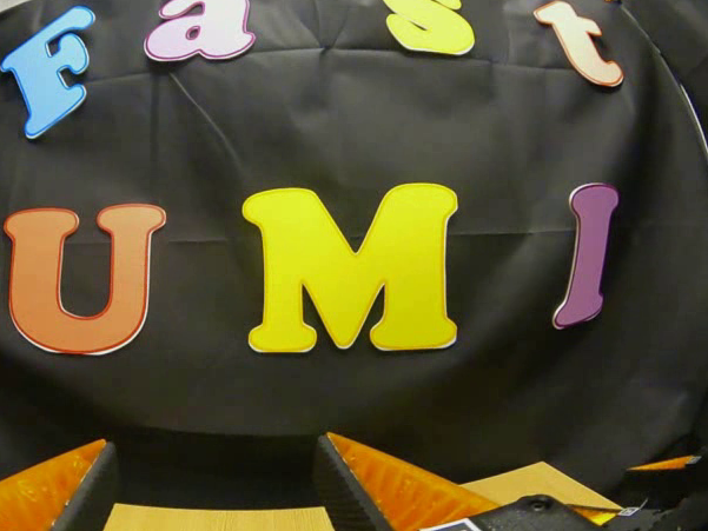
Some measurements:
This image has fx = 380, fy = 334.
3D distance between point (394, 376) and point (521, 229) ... 13.4 inches
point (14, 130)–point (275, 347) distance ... 26.5 inches
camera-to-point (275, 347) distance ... 20.1 inches
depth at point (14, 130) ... 17.9 inches
